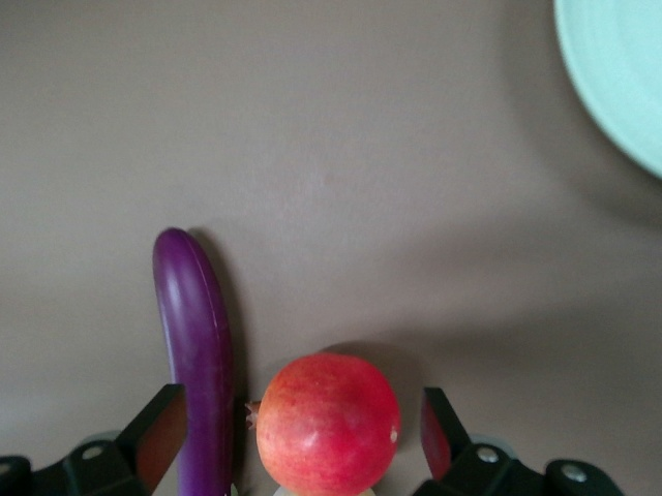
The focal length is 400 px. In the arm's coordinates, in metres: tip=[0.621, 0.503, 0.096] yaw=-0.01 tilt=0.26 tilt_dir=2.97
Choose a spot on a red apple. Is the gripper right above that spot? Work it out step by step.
Red apple: pixel (330, 424)
Spot straight below the gripper: (353, 330)
Offset right in the picture ≈ 0.000 m
Offset up in the picture ≈ -0.030 m
Picture right, in the arm's axes = (cos(yaw), sin(yaw)) = (cos(-0.01), sin(-0.01)) = (1.000, -0.010)
Picture up, in the arm's axes = (-sin(yaw), cos(yaw)) = (0.010, 1.000)
Move = offset right × picture right + offset up × picture up = 0.000 × (1.000, -0.010) + (-0.030) × (0.010, 1.000) = (0.000, -0.030) m
Goal = tip + move = (0.621, 0.503) + (0.000, -0.030) = (0.621, 0.473) m
Distance to move = √(0.000² + (-0.030)²) = 0.030 m
Lined up (within 0.02 m)? 0.030 ≥ 0.02, so no
